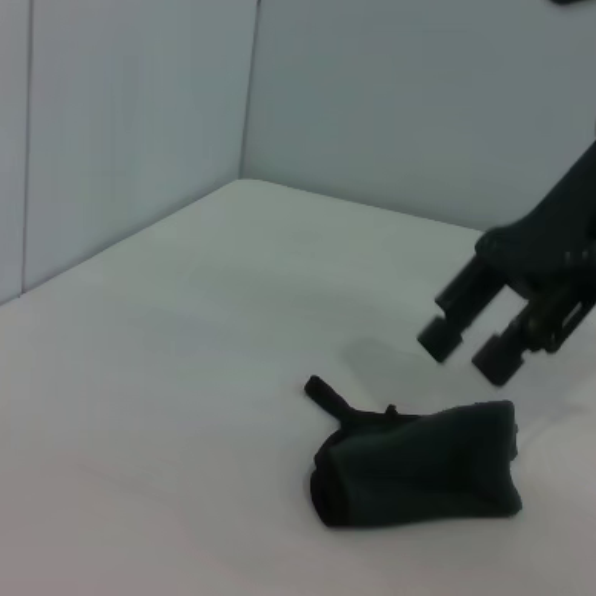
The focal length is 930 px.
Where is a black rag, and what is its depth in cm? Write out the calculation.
Location: (389, 469)
Opposite edges: (317, 453), (515, 441)
Apparent span = √((515 - 317)² + (453 - 441)²) = 198 px
Actual span ≈ 10.8 cm
Depth = focal length × actual span / apparent span = 930 × 10.8 / 198 = 50.7 cm
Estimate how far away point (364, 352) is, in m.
0.654
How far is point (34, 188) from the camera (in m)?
0.658
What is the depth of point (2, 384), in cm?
55.8
